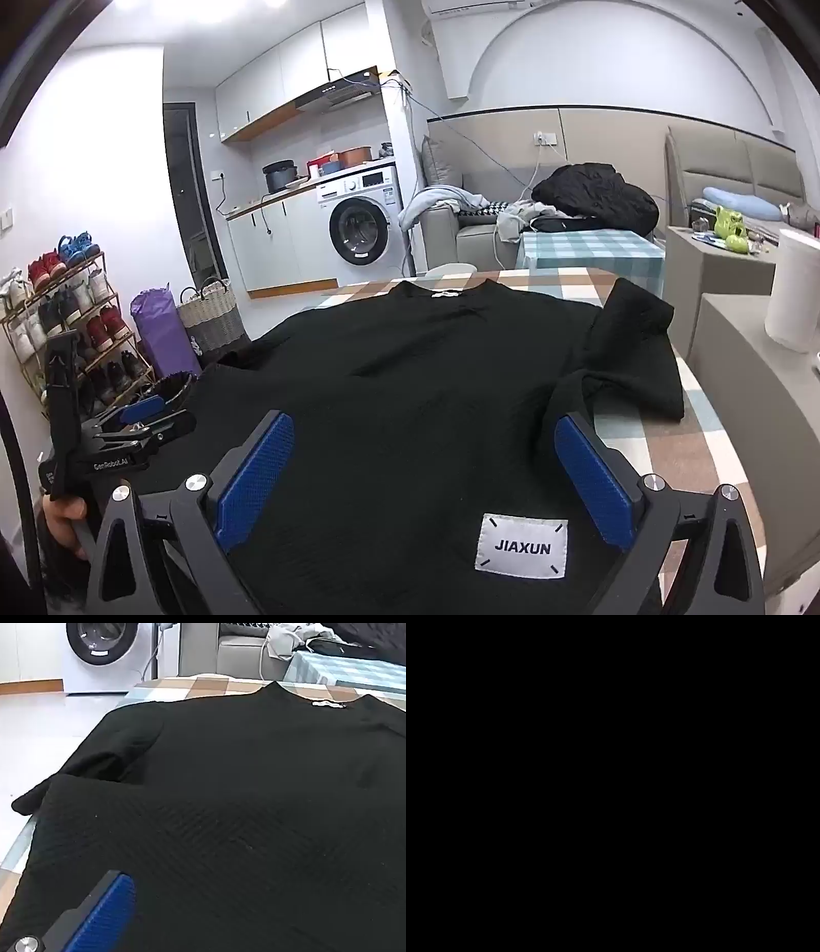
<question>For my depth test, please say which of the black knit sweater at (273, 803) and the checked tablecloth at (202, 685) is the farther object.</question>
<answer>checked tablecloth</answer>
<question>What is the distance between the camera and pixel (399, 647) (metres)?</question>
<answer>1.58</answer>
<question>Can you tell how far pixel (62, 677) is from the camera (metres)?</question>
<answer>2.42</answer>
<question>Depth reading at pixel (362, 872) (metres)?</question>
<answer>0.25</answer>
